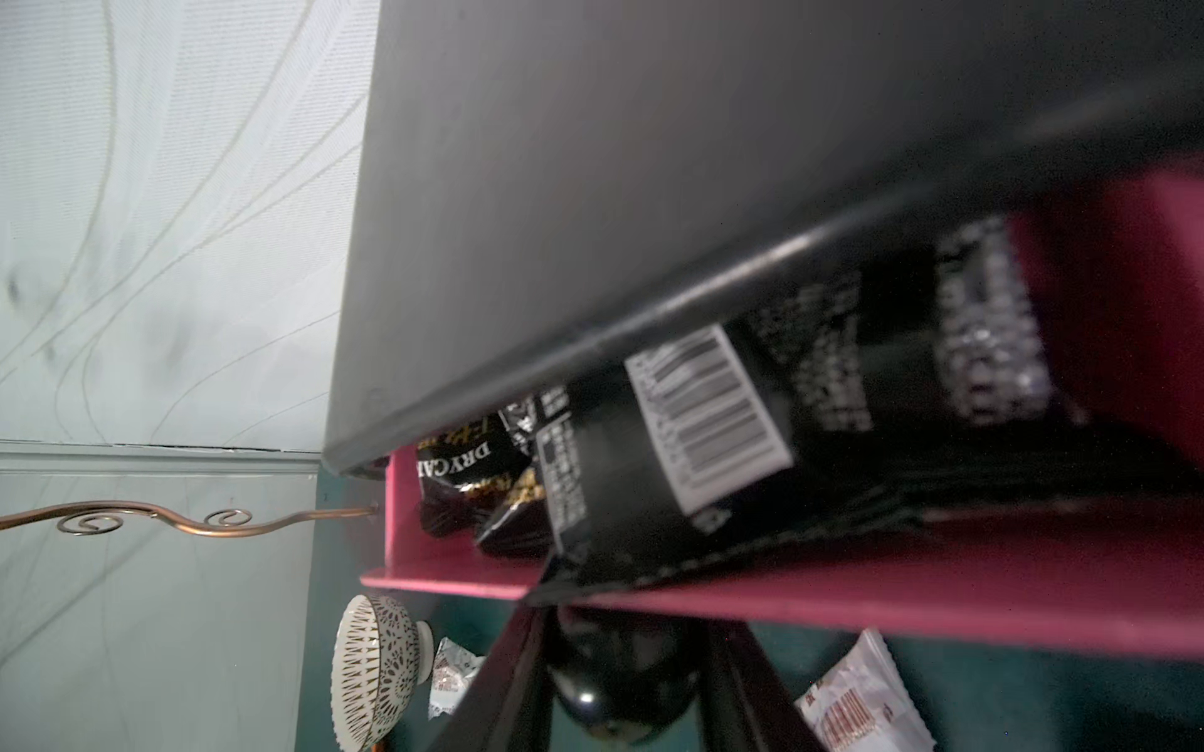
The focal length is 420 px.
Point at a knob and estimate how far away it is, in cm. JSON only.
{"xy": [612, 690], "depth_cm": 6.9}
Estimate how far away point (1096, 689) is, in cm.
14.0
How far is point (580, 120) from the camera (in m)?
0.063
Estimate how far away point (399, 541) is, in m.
0.132
